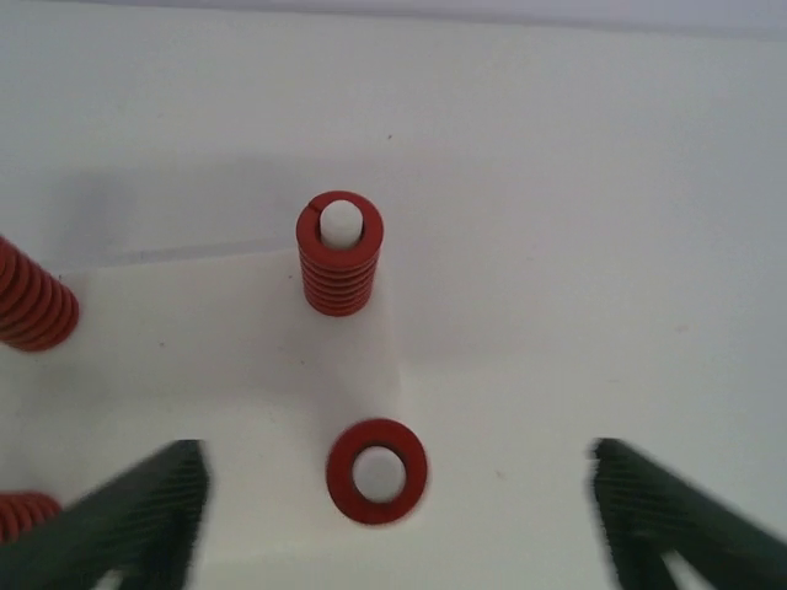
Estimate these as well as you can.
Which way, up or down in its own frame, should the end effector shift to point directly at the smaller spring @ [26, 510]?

Down

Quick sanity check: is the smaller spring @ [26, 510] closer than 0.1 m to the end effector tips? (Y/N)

N

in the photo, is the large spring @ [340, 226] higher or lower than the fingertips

Higher

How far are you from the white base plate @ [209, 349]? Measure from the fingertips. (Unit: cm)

12.7 cm

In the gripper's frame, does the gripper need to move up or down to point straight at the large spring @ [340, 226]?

Up

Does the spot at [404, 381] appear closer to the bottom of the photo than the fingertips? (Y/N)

N

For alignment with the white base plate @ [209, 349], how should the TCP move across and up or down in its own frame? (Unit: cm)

Left 7.5 cm and down 3.1 cm

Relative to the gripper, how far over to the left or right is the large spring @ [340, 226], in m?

Left 0.018 m

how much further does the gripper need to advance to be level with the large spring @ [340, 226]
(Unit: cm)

8.4 cm

